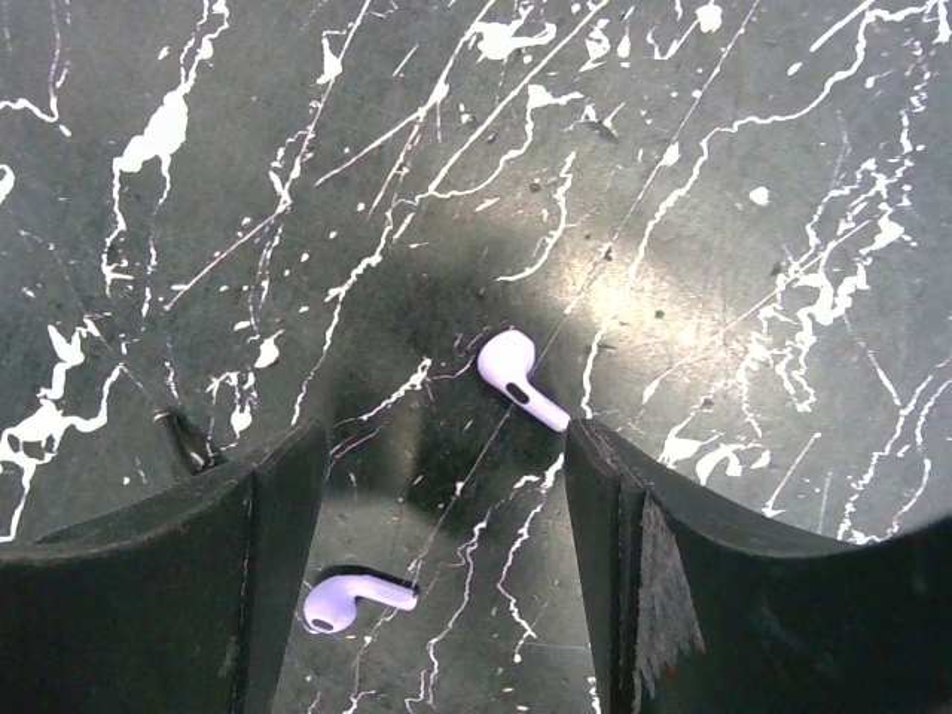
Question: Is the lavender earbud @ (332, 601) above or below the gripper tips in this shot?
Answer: below

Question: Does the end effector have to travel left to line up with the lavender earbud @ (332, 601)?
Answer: yep

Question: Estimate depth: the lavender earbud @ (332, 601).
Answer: ~17.3 cm

